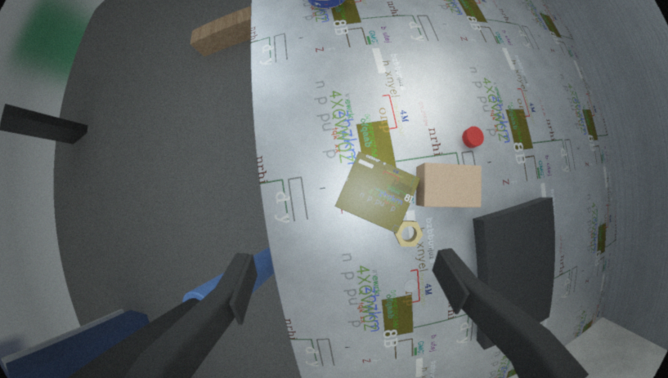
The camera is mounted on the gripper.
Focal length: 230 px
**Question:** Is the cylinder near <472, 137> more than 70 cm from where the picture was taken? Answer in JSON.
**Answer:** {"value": false}

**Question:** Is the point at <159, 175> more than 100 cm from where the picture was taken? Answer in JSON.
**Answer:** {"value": true}

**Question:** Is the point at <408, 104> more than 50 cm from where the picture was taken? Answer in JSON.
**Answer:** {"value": false}

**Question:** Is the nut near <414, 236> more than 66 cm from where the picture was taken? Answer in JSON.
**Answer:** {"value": false}

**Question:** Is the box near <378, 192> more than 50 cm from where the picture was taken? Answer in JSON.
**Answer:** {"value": false}

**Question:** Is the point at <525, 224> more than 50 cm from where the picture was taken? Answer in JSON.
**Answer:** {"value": false}

